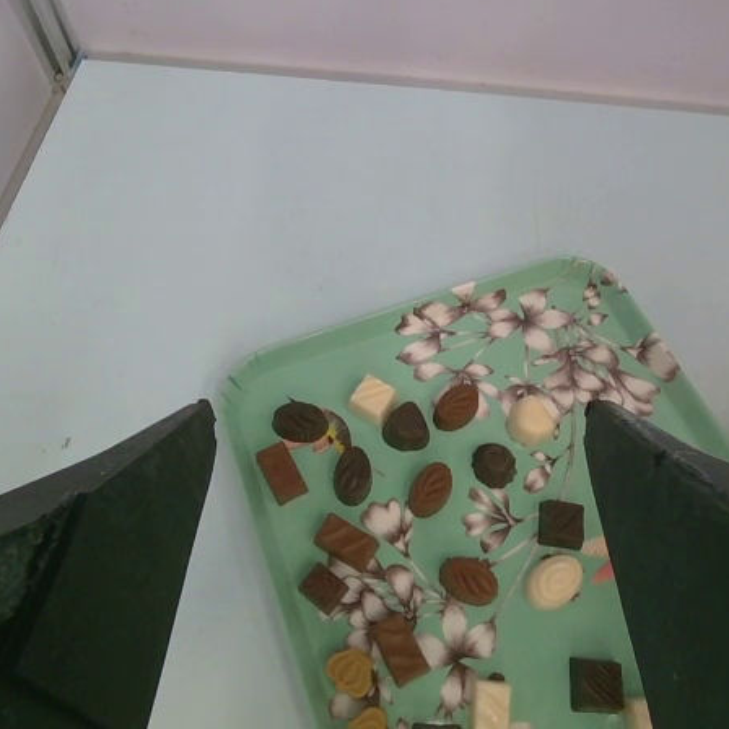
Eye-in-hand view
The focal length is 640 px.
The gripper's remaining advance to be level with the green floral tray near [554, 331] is 22.5 centimeters.
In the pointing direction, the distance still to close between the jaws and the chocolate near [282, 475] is 10.5 centimeters.
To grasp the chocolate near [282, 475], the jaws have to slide left.
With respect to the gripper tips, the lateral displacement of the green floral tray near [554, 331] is 11.2 centimeters to the right.
